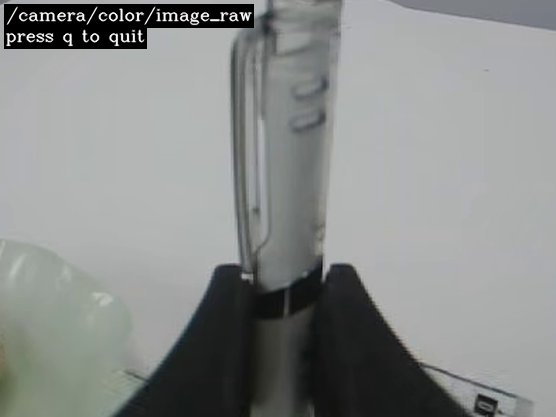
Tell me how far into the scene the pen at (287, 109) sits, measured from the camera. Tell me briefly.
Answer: 3.9in, roughly.
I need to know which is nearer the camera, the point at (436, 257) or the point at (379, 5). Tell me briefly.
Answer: It's the point at (436, 257).
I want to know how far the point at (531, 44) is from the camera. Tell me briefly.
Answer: I'd say 28.0in.
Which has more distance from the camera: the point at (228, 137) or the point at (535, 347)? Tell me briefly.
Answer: The point at (228, 137) is more distant.
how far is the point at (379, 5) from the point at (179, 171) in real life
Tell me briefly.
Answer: It's about 15.9in.
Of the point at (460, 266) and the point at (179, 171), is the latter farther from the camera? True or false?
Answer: true
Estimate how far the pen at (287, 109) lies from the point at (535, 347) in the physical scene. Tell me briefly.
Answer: Estimated: 13.1in.
